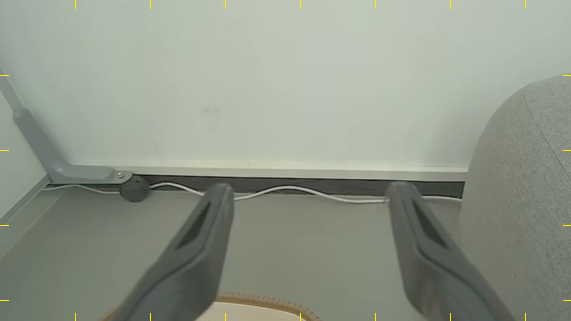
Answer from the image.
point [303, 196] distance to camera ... 29.5 in
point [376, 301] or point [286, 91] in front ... point [376, 301]
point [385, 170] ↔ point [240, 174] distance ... 10.6 in
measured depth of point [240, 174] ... 29.8 in
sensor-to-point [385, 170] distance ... 27.3 in
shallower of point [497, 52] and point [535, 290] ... point [535, 290]
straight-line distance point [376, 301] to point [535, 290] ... 11.8 in
